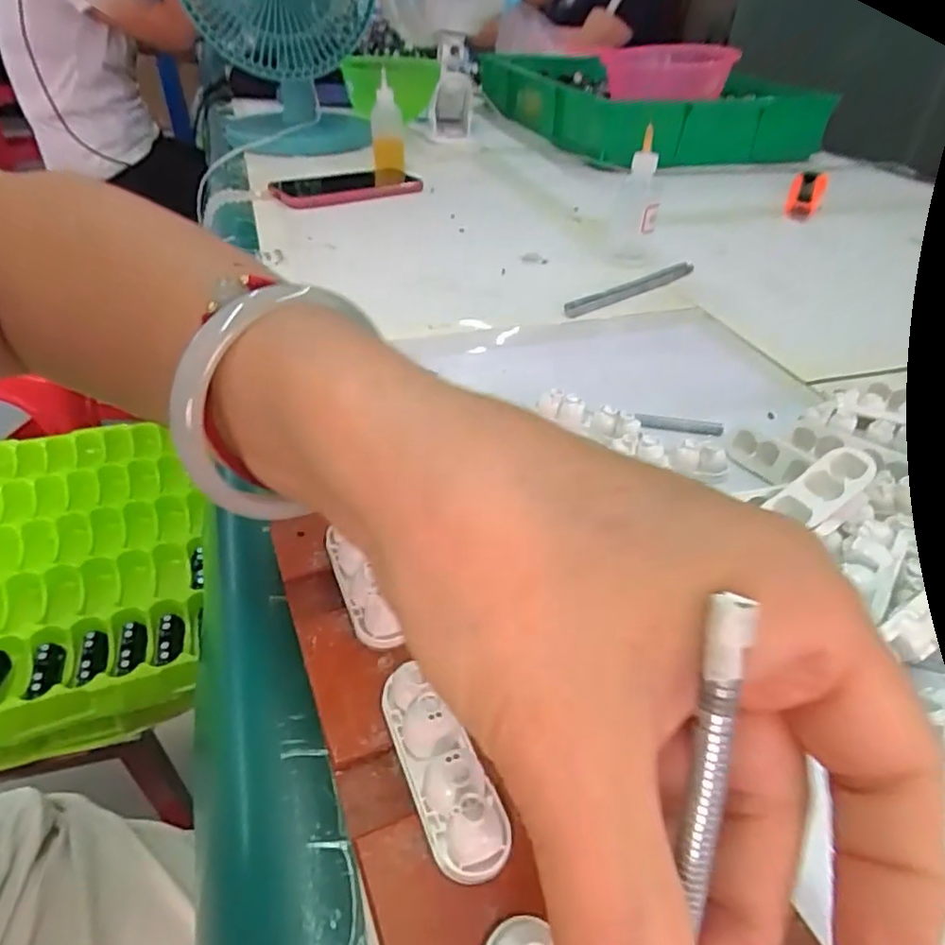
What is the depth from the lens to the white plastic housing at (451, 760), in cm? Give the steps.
Edge pixels: (408, 661), (485, 881)
Actual size across the view: about 6.5 cm
Apparent size = sqrt((485 - 408)^2 + (881 - 661)^2) = 233 px
Focal length: about 620 px
Distance = focal length * actual size / apparent size = 620 * 6.5 / 233 = 17.3 cm
